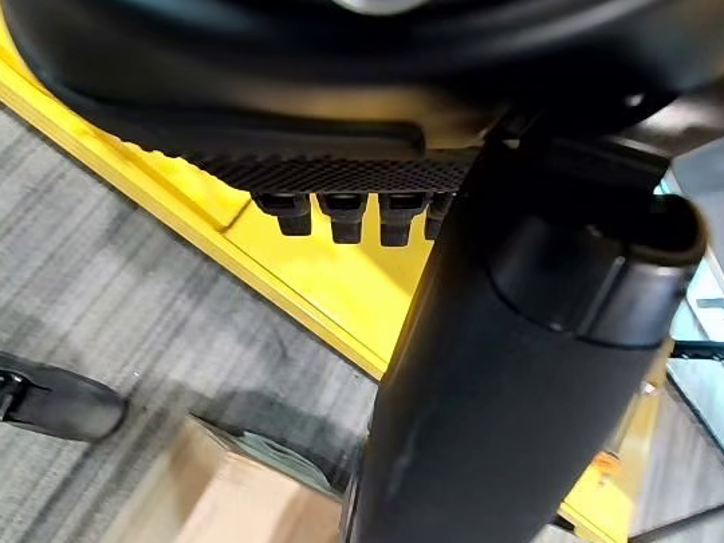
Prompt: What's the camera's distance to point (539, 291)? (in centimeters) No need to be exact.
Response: 6 cm.

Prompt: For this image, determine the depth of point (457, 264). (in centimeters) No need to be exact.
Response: 7 cm.

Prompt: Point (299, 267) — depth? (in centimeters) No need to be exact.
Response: Depth: 42 cm.

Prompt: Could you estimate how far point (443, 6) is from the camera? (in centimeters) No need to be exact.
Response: I'd estimate 4 cm.

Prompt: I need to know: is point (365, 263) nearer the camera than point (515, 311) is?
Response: No.

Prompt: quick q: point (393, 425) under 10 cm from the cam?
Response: Yes.

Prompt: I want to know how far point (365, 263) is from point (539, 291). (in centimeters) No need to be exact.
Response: Around 41 cm.

